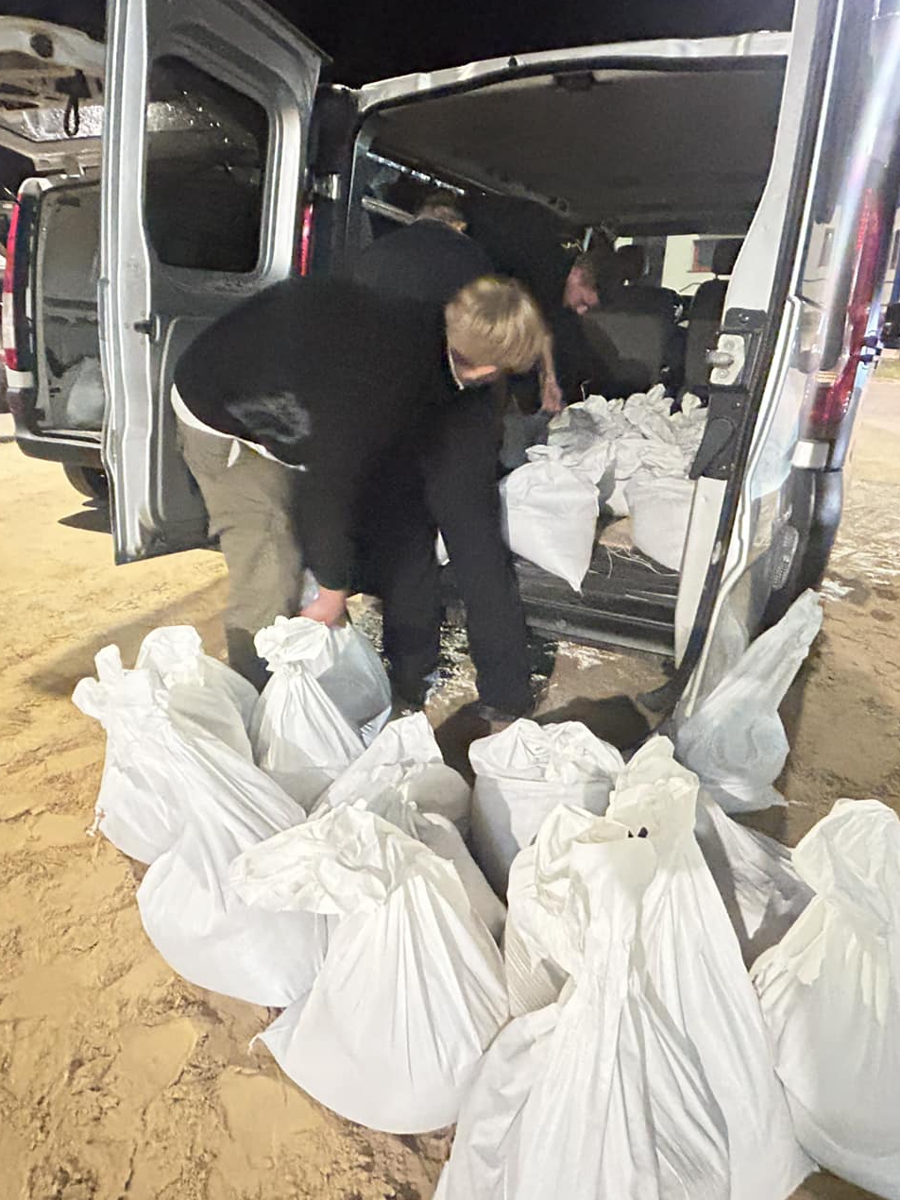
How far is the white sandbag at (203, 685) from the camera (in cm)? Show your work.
Endpoints: (141, 642), (253, 754)
Actual span ≈ 37.3 cm
Apparent span = √((253 − 141)² + (754 − 642)²) = 158 px
Focal length ≈ 780 px
Distance from the camera = focal length × actual span ÷ apparent span = 780 × 37.3 ÷ 158 = 184.1 cm
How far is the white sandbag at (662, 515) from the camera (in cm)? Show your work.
Endpoints: (668, 475), (668, 570)
Actual span ≈ 34.1 cm
Apparent span = 570 − 475 = 95 px
Distance from the camera = focal length × actual span ÷ apparent span = 780 × 34.1 ÷ 95 = 280.0 cm
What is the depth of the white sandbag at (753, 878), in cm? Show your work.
Endpoints: (702, 791), (764, 951)
Actual span ≈ 31.8 cm
Apparent span = √((764 − 702)² + (951 − 791)²) = 172 px
Distance from the camera = focal length × actual span ÷ apparent span = 780 × 31.8 ÷ 172 = 144.2 cm
